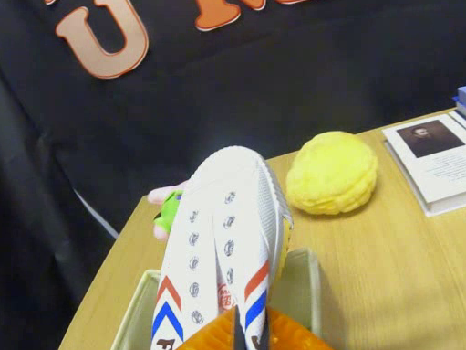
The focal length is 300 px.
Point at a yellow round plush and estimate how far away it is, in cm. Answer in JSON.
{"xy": [331, 177], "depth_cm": 43.1}
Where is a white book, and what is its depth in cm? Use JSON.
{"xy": [457, 175], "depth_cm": 38.5}
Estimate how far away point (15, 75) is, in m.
0.70
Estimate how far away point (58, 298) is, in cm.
80.3
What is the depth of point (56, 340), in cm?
72.2
